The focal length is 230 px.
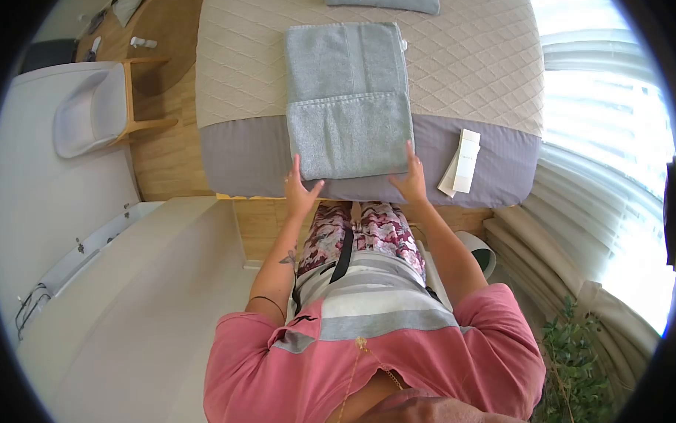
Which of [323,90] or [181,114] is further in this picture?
[181,114]

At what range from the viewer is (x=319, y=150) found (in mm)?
555

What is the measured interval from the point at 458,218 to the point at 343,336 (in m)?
1.31

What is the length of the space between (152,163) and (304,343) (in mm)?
1684

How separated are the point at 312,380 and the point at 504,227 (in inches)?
57.34

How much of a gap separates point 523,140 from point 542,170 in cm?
171.5

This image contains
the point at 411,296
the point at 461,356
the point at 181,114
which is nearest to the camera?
the point at 461,356

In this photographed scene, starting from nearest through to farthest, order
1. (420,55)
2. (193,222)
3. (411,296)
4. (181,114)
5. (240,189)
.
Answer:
(411,296) → (420,55) → (240,189) → (193,222) → (181,114)

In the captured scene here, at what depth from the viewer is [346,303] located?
0.879 ft

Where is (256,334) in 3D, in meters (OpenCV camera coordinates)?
(-0.100, 0.152, 0.238)

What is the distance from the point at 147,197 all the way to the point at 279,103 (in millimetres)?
1495

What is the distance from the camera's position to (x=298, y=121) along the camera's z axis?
20.51 inches

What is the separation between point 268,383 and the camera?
0.17m

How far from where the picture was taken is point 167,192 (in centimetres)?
130.6

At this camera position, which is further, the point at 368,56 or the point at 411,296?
the point at 368,56

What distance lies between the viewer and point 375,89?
52.0 centimetres

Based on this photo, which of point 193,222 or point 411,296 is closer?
point 411,296

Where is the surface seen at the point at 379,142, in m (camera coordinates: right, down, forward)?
(0.106, -0.175, 0.553)

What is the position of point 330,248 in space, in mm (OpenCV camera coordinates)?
(-19, 97, 594)

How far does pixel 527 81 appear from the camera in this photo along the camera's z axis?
45.6 cm

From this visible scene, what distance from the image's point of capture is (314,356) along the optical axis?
205 millimetres

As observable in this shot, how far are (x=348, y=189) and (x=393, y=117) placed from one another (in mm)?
232

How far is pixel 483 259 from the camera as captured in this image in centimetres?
113.2
